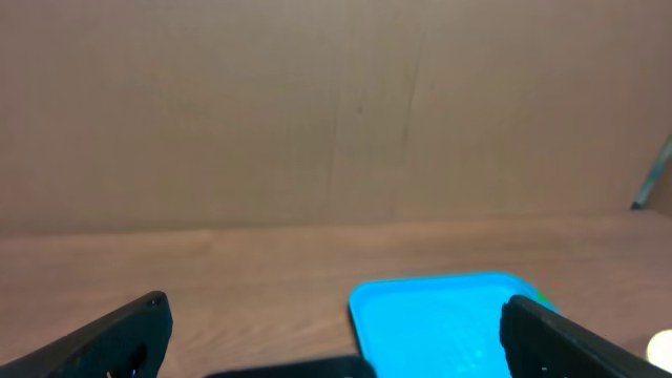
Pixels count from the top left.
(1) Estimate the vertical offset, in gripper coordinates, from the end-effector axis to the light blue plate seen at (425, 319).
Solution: Down 308 mm
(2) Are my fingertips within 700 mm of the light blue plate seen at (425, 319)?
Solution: Yes
